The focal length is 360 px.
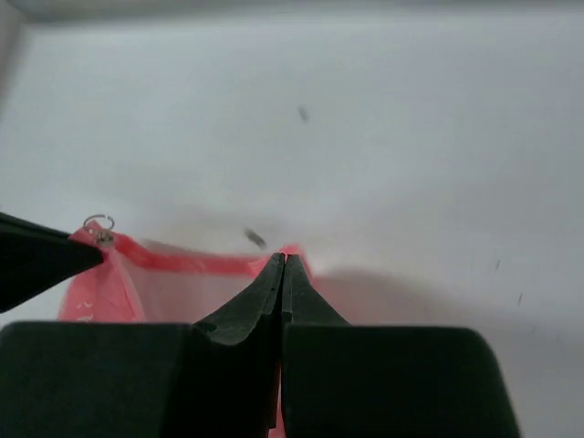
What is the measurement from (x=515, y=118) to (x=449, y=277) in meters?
0.19

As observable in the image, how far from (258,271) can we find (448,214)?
0.22 metres

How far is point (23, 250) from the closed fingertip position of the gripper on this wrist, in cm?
21.5

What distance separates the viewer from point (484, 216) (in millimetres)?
370

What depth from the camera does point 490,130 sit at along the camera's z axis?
39.0cm

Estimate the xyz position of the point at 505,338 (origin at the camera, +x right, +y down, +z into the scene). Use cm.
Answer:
(19.7, 11.6, 33.8)

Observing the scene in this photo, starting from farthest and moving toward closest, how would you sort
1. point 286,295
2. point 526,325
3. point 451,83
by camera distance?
1. point 451,83
2. point 526,325
3. point 286,295

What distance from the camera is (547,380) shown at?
1.056 ft

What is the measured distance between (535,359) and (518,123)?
0.24m

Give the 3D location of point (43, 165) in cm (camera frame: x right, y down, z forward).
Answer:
(-41.3, -8.2, 56.9)

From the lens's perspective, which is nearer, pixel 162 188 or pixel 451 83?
pixel 451 83

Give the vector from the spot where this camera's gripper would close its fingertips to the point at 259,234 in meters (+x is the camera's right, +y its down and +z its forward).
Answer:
(-0.042, 0.003, 0.278)

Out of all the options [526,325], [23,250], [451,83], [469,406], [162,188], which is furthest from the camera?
[162,188]

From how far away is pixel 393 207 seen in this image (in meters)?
0.40

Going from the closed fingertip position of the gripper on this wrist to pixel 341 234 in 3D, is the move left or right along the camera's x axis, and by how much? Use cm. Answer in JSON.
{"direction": "right", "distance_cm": 5.3}

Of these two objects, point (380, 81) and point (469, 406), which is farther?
point (380, 81)

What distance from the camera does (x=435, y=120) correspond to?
41.0cm

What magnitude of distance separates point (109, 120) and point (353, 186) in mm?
399

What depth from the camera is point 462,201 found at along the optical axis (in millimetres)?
380

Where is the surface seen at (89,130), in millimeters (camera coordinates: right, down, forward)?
(-331, -135, 559)

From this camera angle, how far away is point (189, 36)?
0.55 meters

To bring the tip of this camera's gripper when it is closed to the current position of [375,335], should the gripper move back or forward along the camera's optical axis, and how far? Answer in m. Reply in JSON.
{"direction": "back", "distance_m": 0.116}

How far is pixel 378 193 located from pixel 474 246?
11.4cm

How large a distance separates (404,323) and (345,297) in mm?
65

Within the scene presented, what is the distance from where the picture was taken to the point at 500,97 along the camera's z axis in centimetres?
39.6

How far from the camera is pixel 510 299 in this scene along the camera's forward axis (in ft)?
1.13

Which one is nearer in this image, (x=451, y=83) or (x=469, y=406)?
(x=469, y=406)
